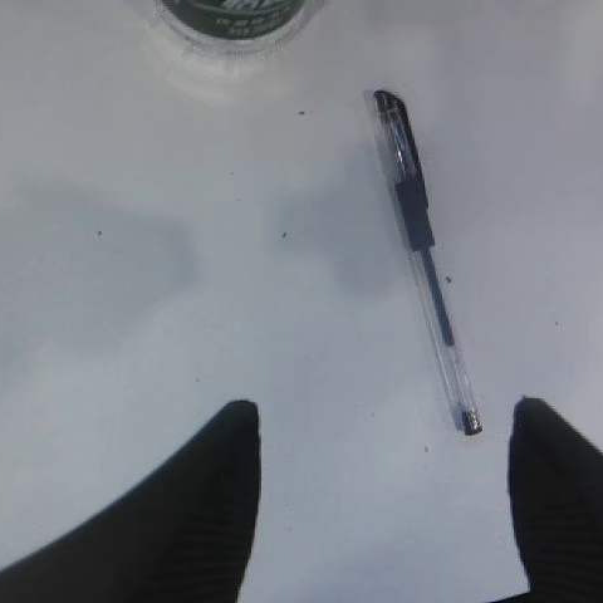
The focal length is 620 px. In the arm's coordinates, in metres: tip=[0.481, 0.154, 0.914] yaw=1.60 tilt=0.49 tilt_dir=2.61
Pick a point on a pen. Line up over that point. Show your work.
Pen: at (403, 156)
Spot straight below the gripper: (288, 369)
Gap right in the image: about 0.047 m
Gap up in the image: about 0.091 m
Image right, in the arm's axes = (cos(yaw), sin(yaw)) = (cos(1.60), sin(1.60)) = (-0.029, 1.000)
Image up, in the arm's axes = (-sin(yaw), cos(yaw)) = (-1.000, -0.029)
Move = gap right * image right + gap up * image up = 0.047 * (-0.029, 1.000) + 0.091 * (-1.000, -0.029) = (-0.092, 0.044) m
Target = tip + move = (0.481, 0.154) + (-0.092, 0.044) = (0.389, 0.198) m
Length of the move = sqrt((-0.092)^2 + 0.044^2) = 0.102 m
Lined up before moving (within 0.02 m)? 0.102 >= 0.02, so no
